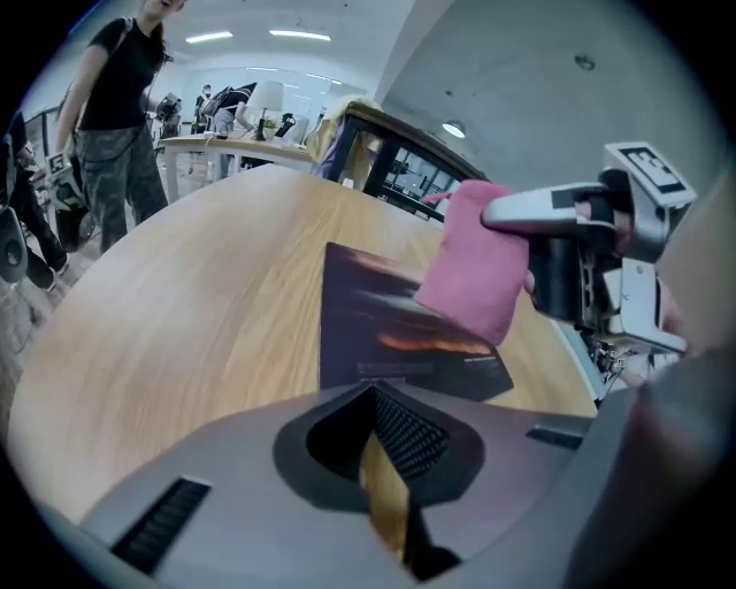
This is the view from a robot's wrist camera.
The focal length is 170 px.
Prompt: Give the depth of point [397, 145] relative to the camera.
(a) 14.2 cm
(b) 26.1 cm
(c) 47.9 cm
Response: c

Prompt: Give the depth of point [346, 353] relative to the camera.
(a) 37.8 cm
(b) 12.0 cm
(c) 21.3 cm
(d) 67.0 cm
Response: b

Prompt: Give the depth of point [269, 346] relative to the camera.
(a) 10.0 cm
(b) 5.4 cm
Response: a

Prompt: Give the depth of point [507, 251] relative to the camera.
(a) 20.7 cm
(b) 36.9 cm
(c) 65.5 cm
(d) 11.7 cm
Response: d

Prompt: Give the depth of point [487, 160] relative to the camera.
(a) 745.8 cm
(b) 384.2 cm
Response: b

